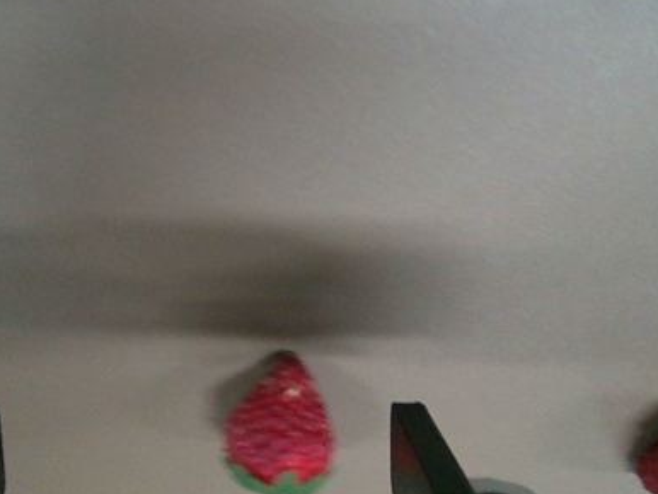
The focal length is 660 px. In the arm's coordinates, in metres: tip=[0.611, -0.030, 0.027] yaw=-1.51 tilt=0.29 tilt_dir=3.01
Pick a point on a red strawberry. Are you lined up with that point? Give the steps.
Red strawberry: at (280, 442)
Spot straight below the gripper: (209, 338)
Offset right in the image ≈ 0.021 m
Offset up in the image ≈ -0.019 m
Image right, in the arm's axes = (cos(yaw), sin(yaw)) = (cos(-1.51), sin(-1.51)) = (0.061, -0.998)
Image up, in the arm's axes = (-sin(yaw), cos(yaw)) = (0.998, 0.061)
Move = offset right * image right + offset up * image up = 0.021 * (0.061, -0.998) + (-0.019) * (0.998, 0.061) = (-0.018, -0.022) m
New position = tip + move = (0.611, -0.030) + (-0.018, -0.022) = (0.593, -0.052) m
Distance to move = sqrt((-0.018)^2 + (-0.022)^2) = 0.028 m
Lined up (within 0.02 m)? 0.028 >= 0.02, so no
